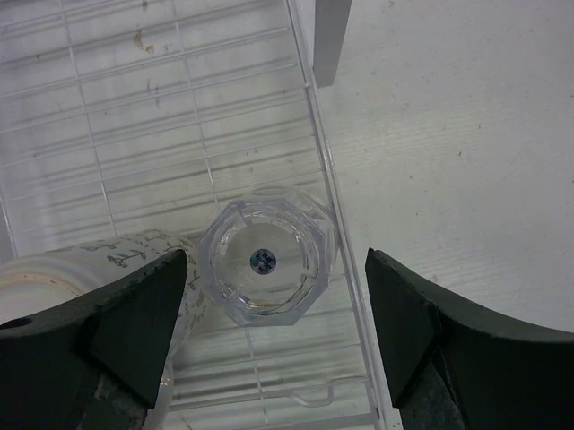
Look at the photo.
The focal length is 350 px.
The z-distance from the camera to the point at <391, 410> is 30.4 centimetres.
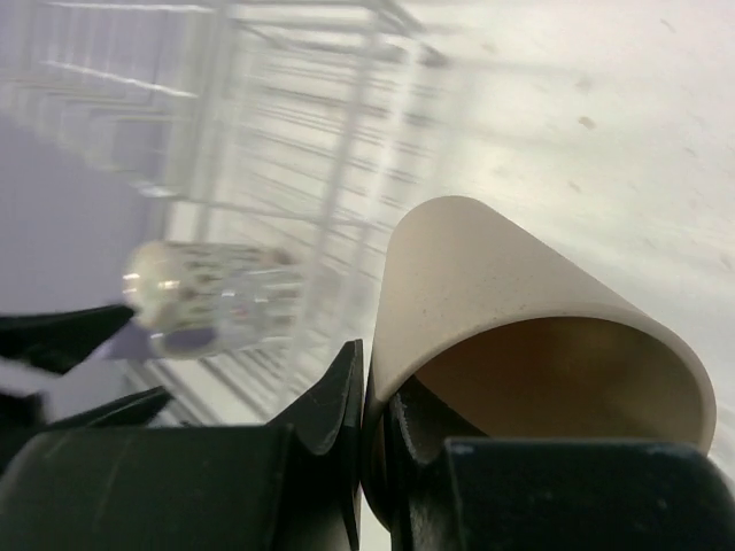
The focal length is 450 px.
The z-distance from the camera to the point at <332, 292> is 48.4 centimetres.
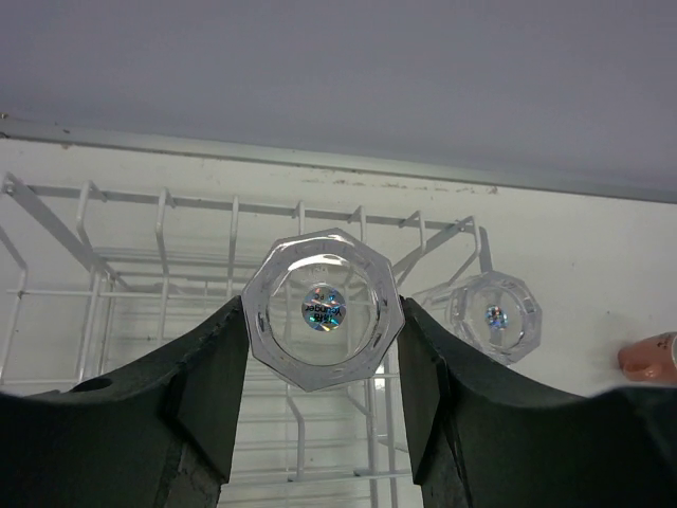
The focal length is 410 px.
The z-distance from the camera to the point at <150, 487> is 6.9 centimetres.
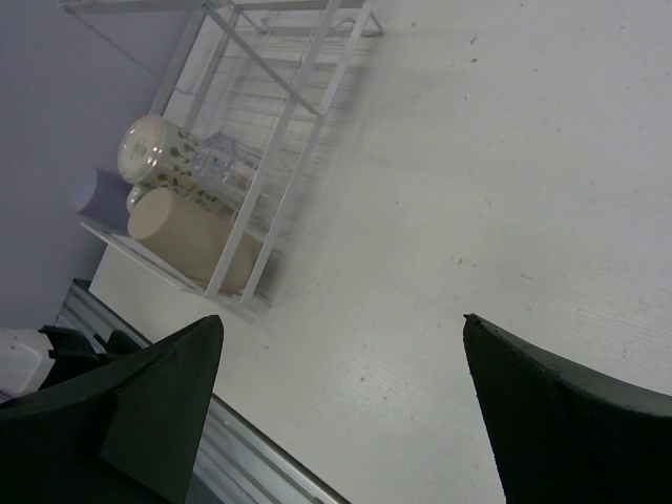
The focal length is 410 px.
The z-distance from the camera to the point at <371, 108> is 51.3 centimetres.
